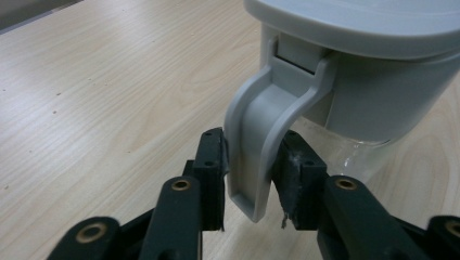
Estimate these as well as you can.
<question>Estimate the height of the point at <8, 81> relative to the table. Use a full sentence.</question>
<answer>Measured up from the table, the point at <8, 81> is at 0.0 in.</answer>
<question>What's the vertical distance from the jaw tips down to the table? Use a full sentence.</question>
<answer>The fingertips are 2.0 in off the table.</answer>
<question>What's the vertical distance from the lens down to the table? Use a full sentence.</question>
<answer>The camera is 5.7 in above the table.</answer>
